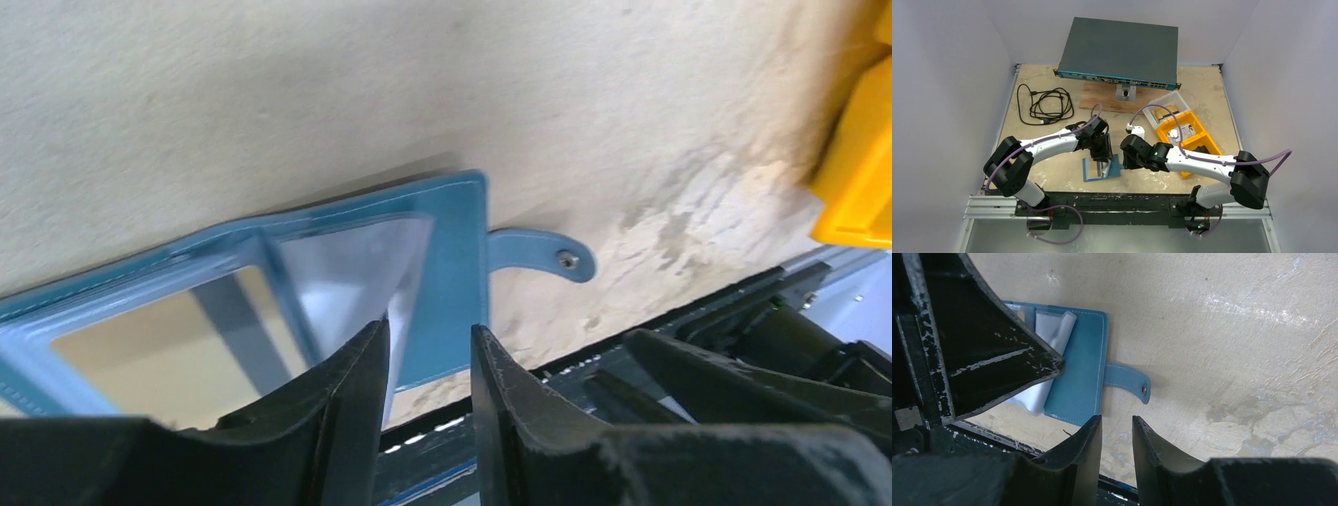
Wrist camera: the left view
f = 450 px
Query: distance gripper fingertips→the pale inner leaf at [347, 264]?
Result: 3.8 centimeters, roughly.
